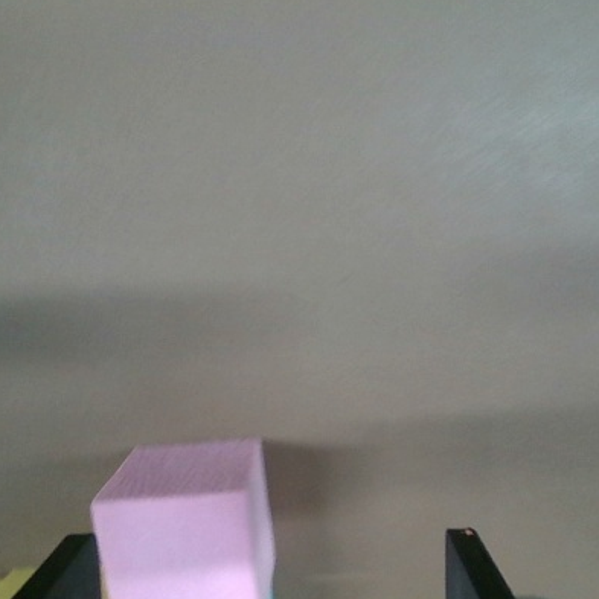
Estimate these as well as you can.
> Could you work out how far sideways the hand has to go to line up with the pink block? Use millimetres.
It comes to 37 mm to the left.
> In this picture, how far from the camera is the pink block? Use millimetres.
Around 219 mm.
